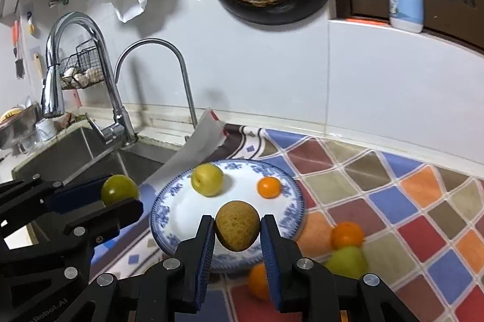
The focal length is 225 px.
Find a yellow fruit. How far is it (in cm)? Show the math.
Pixel: (207, 179)
Edges: (190, 180), (224, 180)
Size in the image = 224 - 190 = 34 px
Actual size ≈ 5.0 cm
Distance from the camera = focal length × actual size / size in the image = 225 × 5.0 / 34 = 33.1 cm
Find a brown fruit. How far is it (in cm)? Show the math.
Pixel: (237, 226)
Edges: (237, 200), (237, 252)
Size in the image = 252 - 200 = 52 px
Actual size ≈ 2.8 cm
Distance from the camera = focal length × actual size / size in the image = 225 × 2.8 / 52 = 12.1 cm
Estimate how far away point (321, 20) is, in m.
0.281
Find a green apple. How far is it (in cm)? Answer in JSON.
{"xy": [345, 262], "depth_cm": 18.2}
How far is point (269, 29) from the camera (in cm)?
33.2
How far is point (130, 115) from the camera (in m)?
0.648
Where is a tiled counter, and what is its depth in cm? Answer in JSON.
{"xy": [416, 202], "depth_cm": 27.0}
